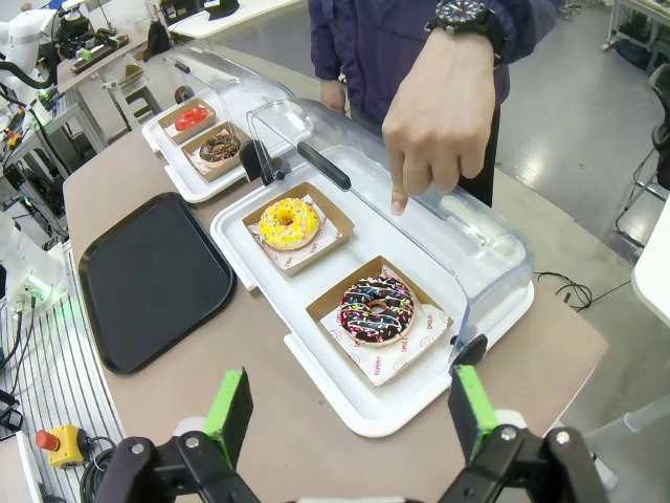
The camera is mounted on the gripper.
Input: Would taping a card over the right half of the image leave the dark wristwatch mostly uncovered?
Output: no
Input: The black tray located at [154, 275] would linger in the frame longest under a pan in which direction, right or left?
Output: left
